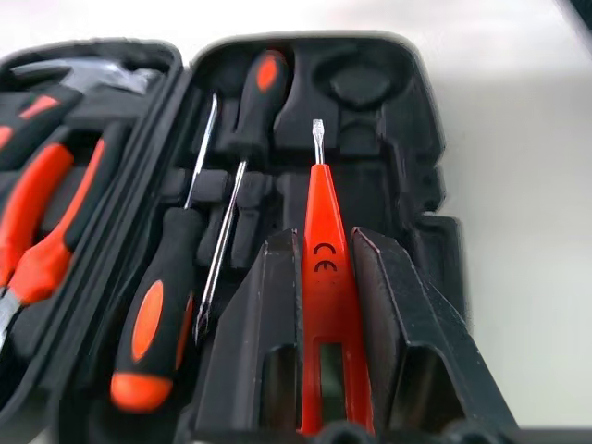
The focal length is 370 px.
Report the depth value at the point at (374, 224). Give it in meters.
It's about 0.173 m away.
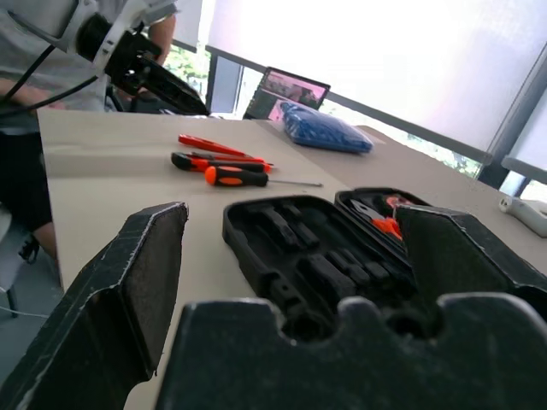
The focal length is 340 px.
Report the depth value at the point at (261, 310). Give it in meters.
It's about 0.051 m away.
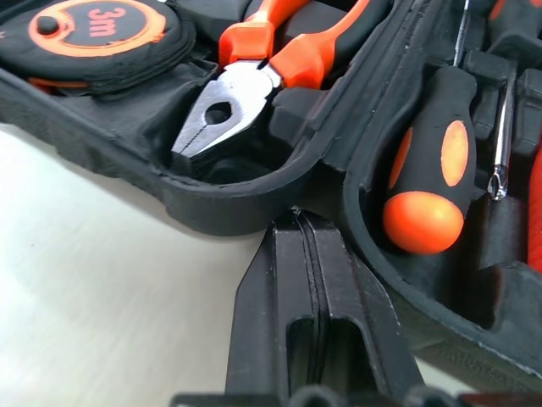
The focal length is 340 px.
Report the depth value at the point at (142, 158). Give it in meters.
It's about 0.083 m away.
